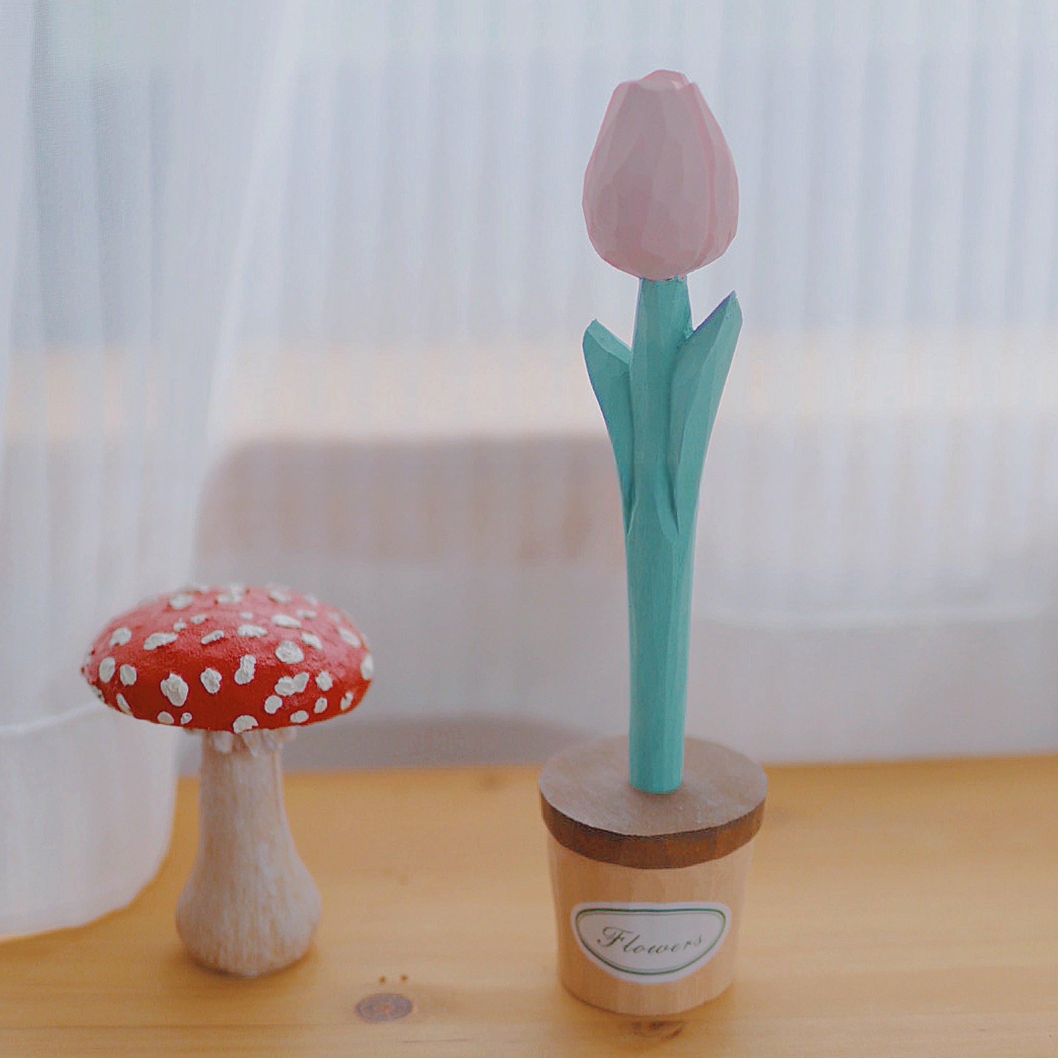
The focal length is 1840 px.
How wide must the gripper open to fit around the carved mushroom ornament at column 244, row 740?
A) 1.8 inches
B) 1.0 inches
A
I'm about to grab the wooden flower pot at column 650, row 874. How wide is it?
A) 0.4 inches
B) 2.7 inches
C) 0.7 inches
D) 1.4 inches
D
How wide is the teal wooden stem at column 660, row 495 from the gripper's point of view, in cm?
1.3 centimeters
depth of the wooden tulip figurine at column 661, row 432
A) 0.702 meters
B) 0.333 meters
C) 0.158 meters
B
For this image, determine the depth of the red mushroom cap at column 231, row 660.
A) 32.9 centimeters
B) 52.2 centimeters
A
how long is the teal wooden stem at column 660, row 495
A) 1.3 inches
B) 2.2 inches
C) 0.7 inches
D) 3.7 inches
D
